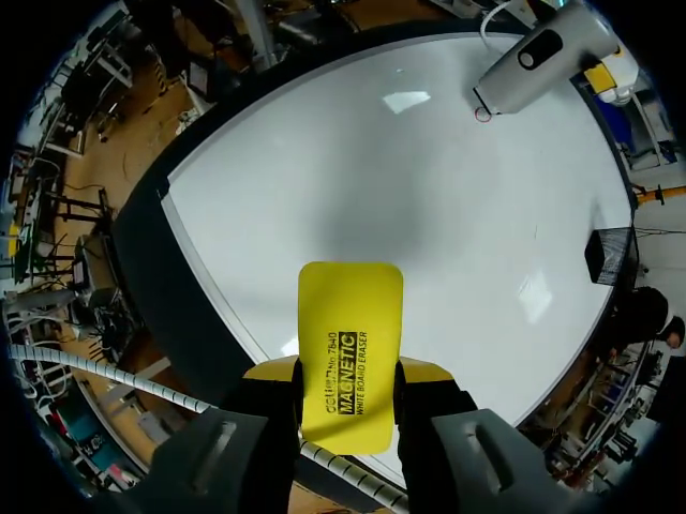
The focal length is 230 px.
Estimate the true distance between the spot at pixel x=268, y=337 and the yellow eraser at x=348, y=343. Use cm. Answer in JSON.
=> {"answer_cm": 14.3}
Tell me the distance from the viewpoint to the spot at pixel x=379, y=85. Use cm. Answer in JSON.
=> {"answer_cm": 19.8}
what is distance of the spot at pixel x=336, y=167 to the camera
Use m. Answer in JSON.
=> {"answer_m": 0.201}
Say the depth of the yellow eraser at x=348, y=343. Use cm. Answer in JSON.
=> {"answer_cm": 9.2}
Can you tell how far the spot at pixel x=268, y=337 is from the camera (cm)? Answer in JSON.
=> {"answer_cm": 20.4}
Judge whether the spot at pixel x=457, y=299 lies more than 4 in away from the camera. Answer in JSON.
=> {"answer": true}
